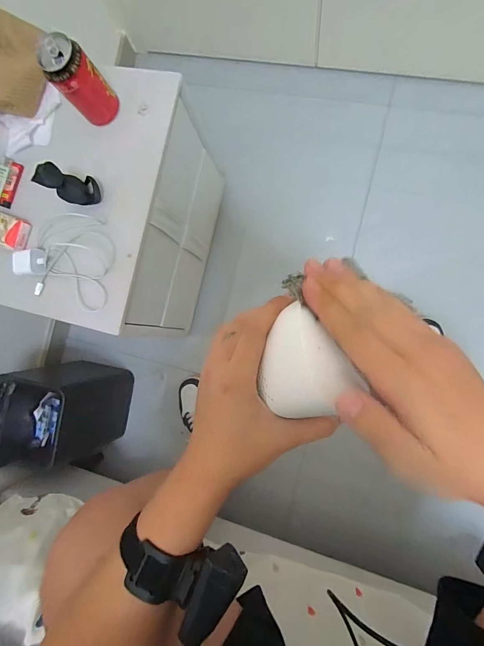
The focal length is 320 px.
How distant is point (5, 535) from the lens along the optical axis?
20.76 inches

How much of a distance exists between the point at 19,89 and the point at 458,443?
2.612ft

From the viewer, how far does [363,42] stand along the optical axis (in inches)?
45.68

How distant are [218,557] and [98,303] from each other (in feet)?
1.34

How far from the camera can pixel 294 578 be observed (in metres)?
0.58

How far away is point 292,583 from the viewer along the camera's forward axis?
1.872 ft

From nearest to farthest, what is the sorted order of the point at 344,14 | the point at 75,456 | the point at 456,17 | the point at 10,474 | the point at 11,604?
the point at 11,604 < the point at 10,474 < the point at 75,456 < the point at 456,17 < the point at 344,14

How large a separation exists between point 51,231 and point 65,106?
0.22 meters

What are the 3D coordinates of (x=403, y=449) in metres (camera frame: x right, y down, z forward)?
(0.091, 0.071, 0.178)

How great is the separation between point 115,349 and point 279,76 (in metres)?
0.85

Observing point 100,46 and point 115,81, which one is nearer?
point 115,81

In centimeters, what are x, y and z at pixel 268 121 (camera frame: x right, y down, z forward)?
(7.2, -54.0, 84.6)

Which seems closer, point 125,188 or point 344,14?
point 125,188

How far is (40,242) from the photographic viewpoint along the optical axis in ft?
1.80

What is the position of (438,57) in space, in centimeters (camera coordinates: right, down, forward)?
(67.0, -90.5, 108.0)

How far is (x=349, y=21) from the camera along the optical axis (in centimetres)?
113.7

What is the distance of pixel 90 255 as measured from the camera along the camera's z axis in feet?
1.70

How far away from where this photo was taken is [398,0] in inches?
40.74

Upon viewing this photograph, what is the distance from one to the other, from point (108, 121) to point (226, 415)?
54.3cm

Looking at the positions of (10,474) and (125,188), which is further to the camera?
(10,474)

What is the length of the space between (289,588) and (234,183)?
89.8 centimetres

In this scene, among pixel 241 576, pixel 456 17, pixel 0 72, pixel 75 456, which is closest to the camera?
pixel 241 576

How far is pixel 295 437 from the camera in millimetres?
269
